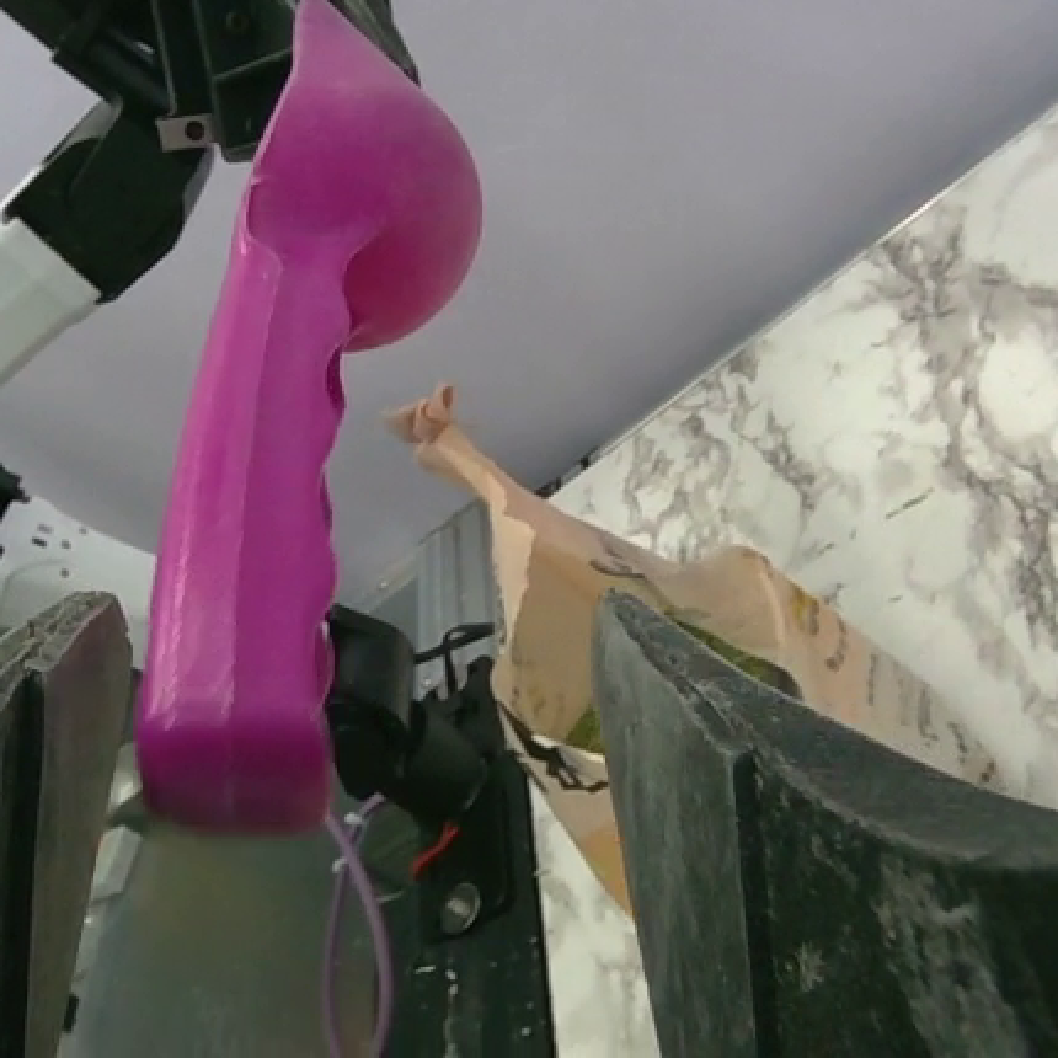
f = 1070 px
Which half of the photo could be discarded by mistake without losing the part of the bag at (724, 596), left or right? Left.
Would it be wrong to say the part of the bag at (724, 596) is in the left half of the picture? Yes.
